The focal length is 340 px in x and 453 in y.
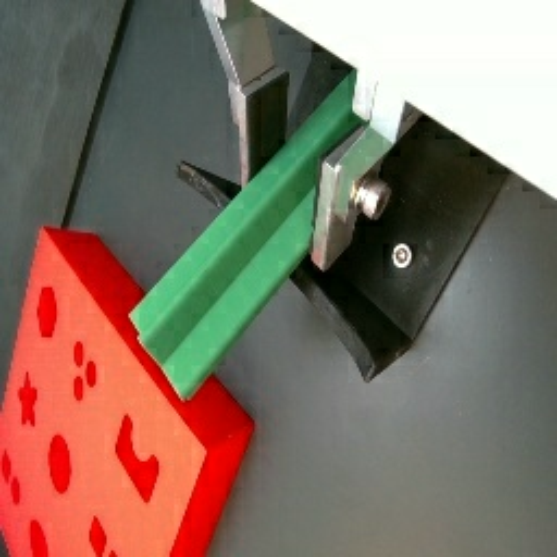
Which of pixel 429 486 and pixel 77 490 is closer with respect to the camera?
pixel 429 486

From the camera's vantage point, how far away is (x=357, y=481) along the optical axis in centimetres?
19.6

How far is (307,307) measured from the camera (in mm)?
216

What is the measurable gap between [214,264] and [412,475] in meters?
0.138

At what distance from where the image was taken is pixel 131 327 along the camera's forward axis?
25.0 centimetres

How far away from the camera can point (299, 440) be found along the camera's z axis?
21.7 centimetres

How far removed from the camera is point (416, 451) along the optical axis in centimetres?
18.0

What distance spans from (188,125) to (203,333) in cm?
18.9

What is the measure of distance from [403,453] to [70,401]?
248 mm

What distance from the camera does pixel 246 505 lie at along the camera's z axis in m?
0.238

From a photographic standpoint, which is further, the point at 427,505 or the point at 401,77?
the point at 427,505

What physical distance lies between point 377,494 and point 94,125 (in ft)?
1.160

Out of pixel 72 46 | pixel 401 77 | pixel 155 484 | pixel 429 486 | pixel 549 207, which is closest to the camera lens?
pixel 401 77

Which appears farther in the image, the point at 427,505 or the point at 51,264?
the point at 51,264

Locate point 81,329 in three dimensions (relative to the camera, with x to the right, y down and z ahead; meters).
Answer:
(-0.148, 0.028, 0.263)

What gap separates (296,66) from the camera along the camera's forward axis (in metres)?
0.223

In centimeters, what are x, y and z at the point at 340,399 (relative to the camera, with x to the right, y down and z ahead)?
(4.1, 5.3, 20.3)

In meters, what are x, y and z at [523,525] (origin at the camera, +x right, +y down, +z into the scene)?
(0.115, 0.084, 0.155)

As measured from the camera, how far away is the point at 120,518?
0.233 metres

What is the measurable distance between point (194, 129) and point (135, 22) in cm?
11.8

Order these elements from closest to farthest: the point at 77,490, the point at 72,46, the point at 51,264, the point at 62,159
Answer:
the point at 77,490 → the point at 51,264 → the point at 72,46 → the point at 62,159

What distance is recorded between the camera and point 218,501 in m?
0.235

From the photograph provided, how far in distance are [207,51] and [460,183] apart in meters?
0.200
